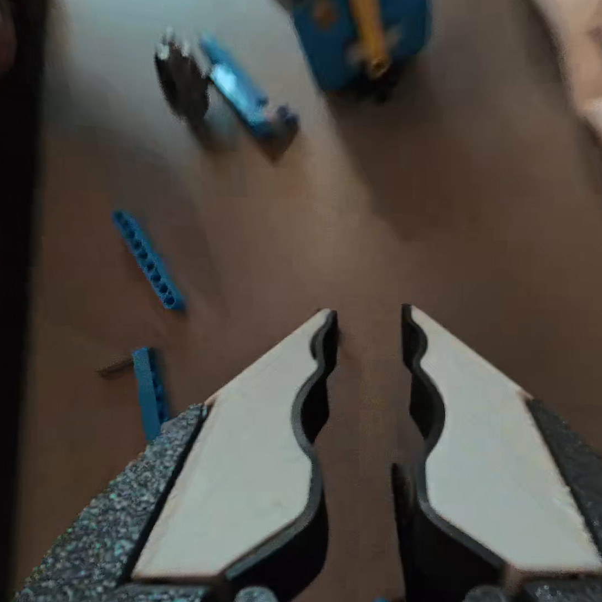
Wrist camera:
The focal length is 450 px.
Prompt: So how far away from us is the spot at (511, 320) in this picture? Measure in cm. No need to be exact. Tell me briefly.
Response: Around 18 cm.

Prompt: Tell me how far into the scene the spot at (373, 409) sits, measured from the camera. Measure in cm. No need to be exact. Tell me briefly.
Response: 18 cm.

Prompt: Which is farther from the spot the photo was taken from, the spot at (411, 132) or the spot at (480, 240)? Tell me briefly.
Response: My answer is the spot at (411, 132).

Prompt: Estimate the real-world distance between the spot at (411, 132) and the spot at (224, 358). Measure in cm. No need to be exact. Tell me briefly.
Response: I get 14 cm.

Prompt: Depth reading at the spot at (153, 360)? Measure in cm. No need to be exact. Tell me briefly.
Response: I'd say 23 cm.

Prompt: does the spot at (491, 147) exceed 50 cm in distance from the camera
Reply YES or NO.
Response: NO.

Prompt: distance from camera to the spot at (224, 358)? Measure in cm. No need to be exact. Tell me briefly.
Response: The depth is 22 cm.

